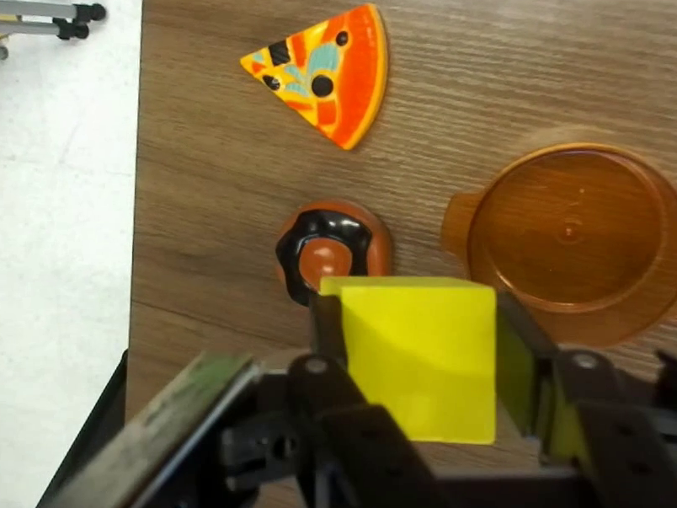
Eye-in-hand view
How much distance separates the camera from the surface at [651, 143]? No need to be exact. -> It's roughly 27 centimetres from the lens.
How far away from the viewer does the orange wedge at pixel [330, 76] sit? No need to be exact. -> Its depth is about 29 centimetres.
The surface at [355, 188] closer than the small yellow cube-like block at pixel [419, 361]? -> no
Tell me how far into the scene the surface at [326, 8] sits, measured from the camera. No need to be exact. -> The camera is 29 centimetres from the surface at [326, 8].
